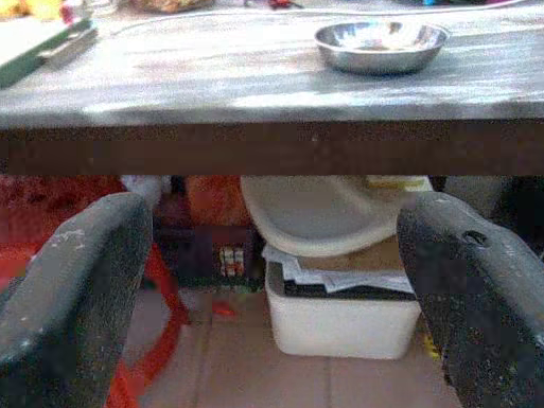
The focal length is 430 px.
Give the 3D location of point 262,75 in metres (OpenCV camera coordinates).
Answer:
(-0.010, -0.131, 0.438)

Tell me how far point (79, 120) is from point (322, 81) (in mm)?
235

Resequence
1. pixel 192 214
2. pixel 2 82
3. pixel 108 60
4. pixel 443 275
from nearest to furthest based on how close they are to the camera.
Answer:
pixel 443 275 → pixel 2 82 → pixel 108 60 → pixel 192 214

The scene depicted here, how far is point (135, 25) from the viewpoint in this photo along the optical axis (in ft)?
2.092

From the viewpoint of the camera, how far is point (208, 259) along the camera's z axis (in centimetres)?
107.3

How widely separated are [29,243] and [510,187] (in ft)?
3.449

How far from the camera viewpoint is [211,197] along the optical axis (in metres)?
1.030

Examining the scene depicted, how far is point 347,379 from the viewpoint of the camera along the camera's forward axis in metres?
0.905

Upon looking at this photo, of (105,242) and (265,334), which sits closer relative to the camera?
(105,242)

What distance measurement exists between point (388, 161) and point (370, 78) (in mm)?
82

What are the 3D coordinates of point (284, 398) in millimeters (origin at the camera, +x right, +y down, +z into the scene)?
(25, 389, 877)

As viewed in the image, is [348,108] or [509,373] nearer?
[509,373]

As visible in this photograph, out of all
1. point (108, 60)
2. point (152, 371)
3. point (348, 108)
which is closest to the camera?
point (348, 108)

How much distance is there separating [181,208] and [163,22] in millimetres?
510

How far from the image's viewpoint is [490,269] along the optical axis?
0.233ft

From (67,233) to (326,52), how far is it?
397 mm

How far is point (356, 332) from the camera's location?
0.872 metres

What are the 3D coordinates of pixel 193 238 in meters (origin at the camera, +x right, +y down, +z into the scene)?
(-0.188, 0.083, 1.031)

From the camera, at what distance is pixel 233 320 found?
1.019 m

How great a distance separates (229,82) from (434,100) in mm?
191

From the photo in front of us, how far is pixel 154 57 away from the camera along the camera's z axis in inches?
20.00

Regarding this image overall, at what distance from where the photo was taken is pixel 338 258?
83.0 centimetres

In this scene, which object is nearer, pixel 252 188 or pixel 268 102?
pixel 268 102
